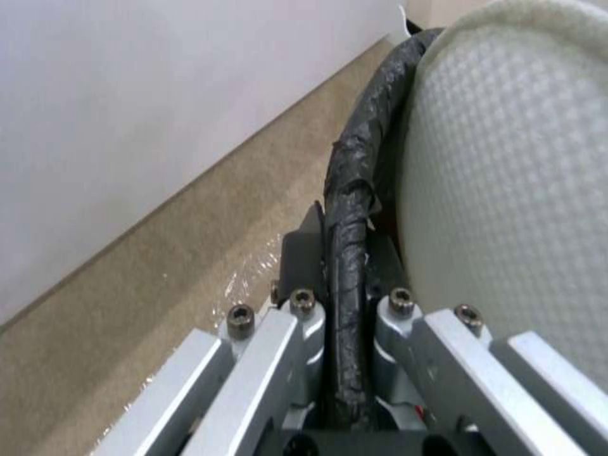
### Going by depth from the camera, is pixel (277, 107) the nearer one relative to pixel (197, 145)? Return JSON.
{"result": false}

### Give the 3D distance separating pixel (277, 107) and pixel (262, 273). Give it in centimeters. Return JSON.
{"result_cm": 35.2}

### What's the depth to pixel (262, 273), in centimeters? Return JSON.
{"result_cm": 59.2}

### Is pixel (289, 85) at less than 30cm from the camera? Return JSON.
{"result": false}

